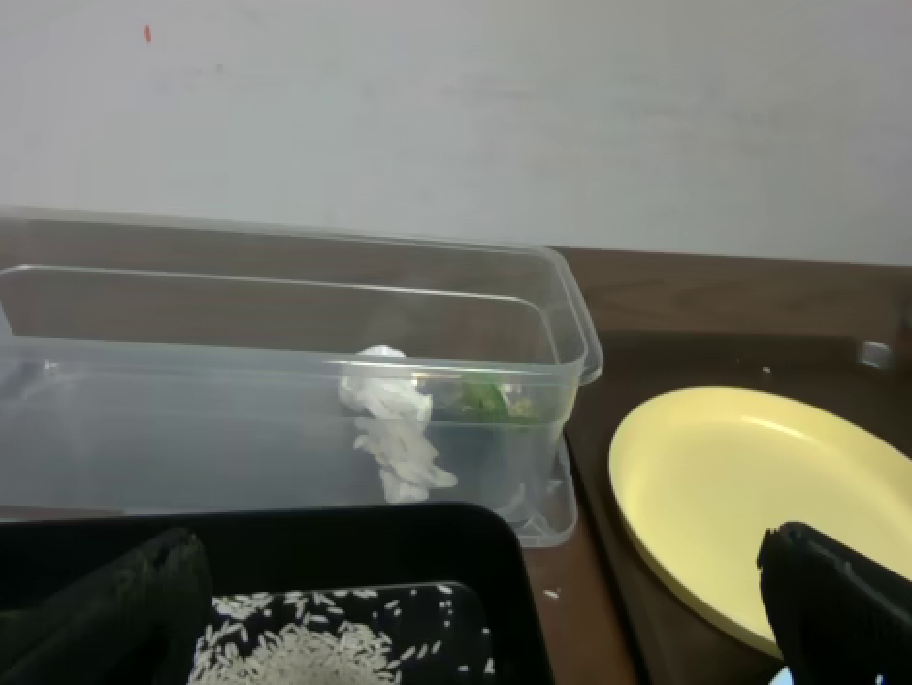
Lining my fingers up with the plate at (738, 460) takes a sideways move of 149 mm right.
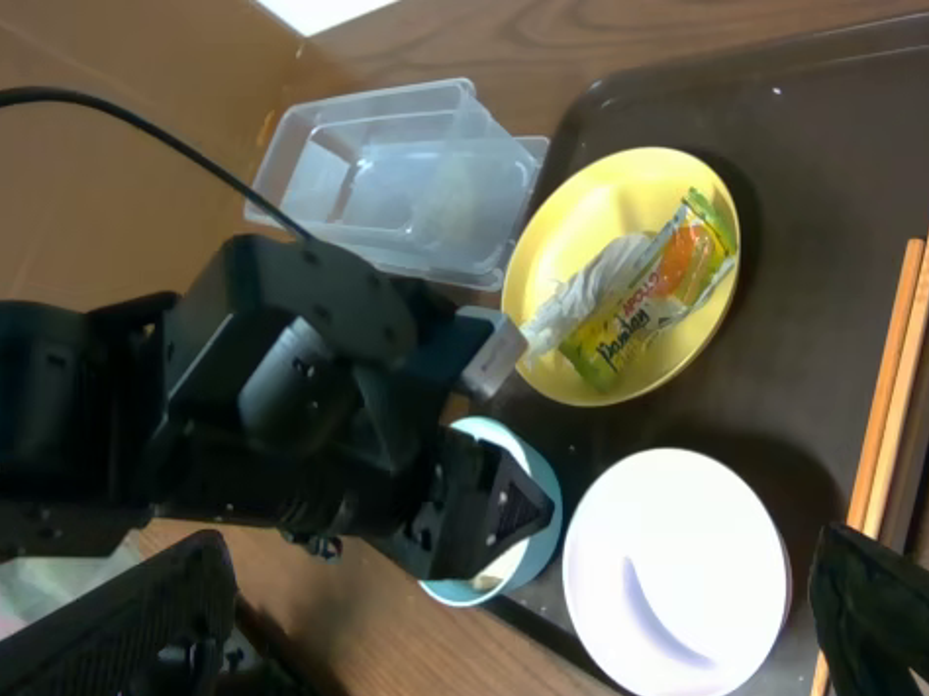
Lining my fingers up with the plate at (618, 198) takes a sideways move of 75 mm right.
